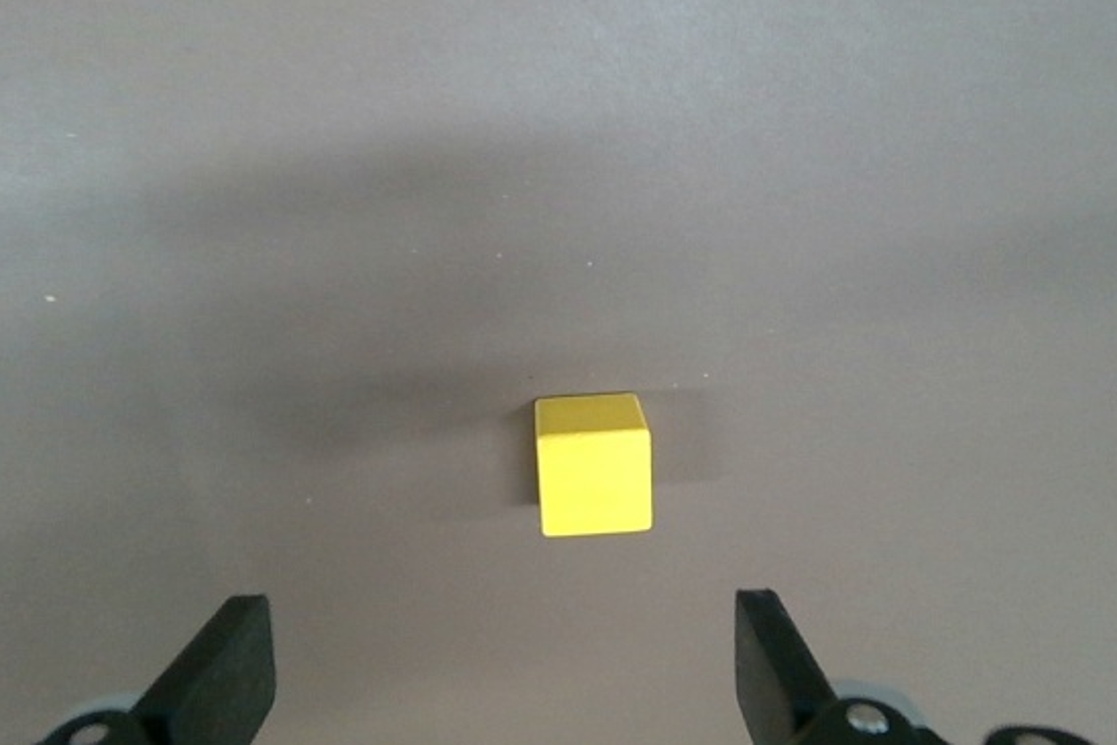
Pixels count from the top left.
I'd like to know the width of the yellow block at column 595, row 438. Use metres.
Around 0.051 metres
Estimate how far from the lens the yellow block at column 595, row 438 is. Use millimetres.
Around 354 millimetres
